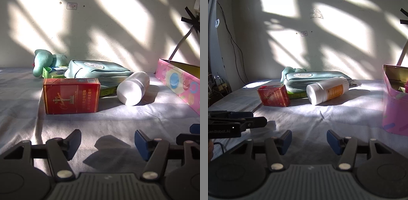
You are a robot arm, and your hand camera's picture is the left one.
**Report the depth value at the teal zip pouch at 97,69. (Unit: cm) No need to be exact. Return JSON.**
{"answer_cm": 28}

**Camera distance of the teal soft toy at 44,62? (Unit: cm) No need to be exact. Return JSON.**
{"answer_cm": 35}

**Looking at the white bottle at 133,88, how wide is it? (Unit: cm) No need to be exact. Return JSON.**
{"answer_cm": 5}

**Seen from the camera, which is farther off, the white bottle at 133,88 or the pale sheet at 4,114? Return JSON.**
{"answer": "white bottle"}

**How far away does the red carton at 71,95 sit from the point where this was shot? (Unit: cm) No need to be exact. Return JSON.**
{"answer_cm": 22}

**How far off is the red carton at 71,95 from the teal zip pouch at 97,69? (Unit: cm) No need to be exact. Return JSON.**
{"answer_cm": 8}

